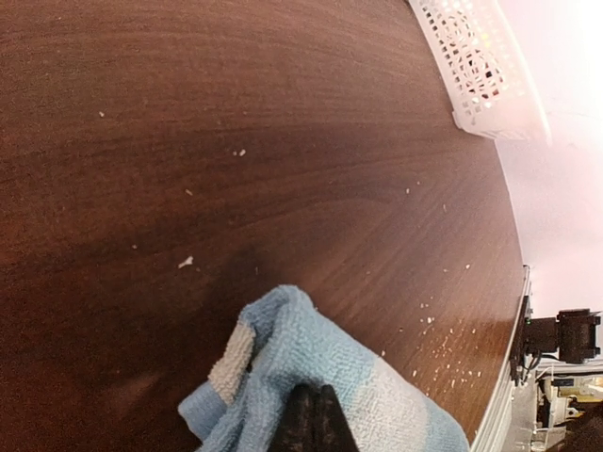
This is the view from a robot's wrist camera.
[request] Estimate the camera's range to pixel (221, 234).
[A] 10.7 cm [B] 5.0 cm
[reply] [A] 10.7 cm
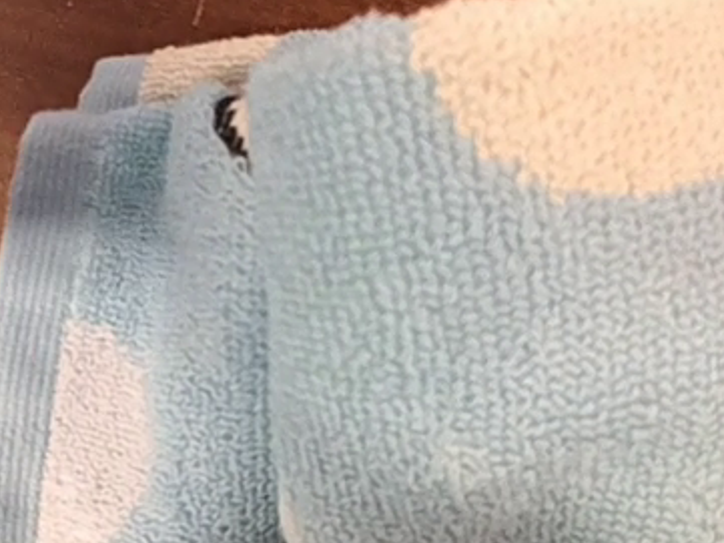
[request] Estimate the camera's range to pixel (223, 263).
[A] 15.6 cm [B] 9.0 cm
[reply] [B] 9.0 cm
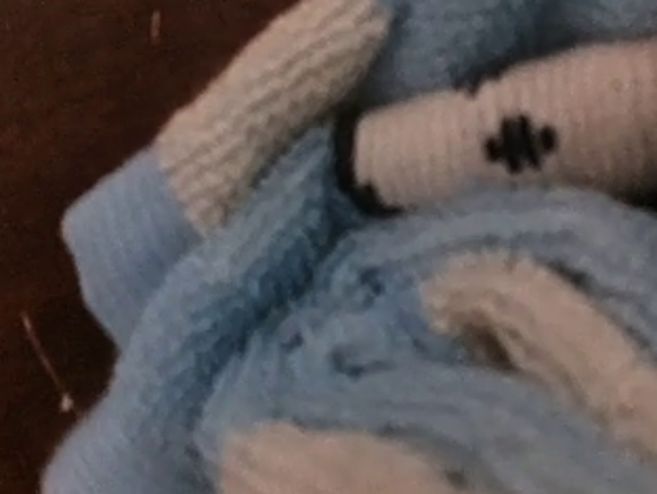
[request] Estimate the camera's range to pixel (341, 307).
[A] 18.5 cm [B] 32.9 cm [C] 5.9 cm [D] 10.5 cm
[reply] [C] 5.9 cm
